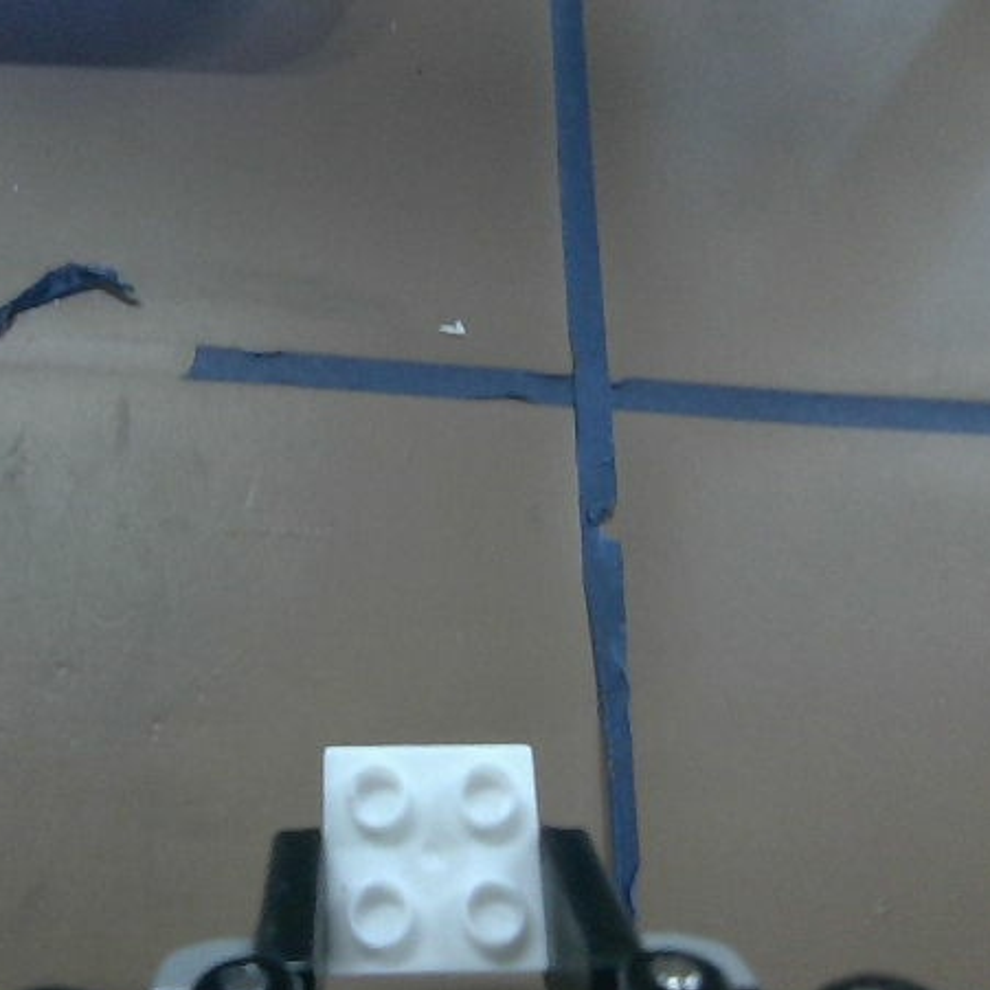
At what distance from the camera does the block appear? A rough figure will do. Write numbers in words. Fifteen centimetres.
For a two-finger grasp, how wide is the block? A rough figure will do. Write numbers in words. Three centimetres.
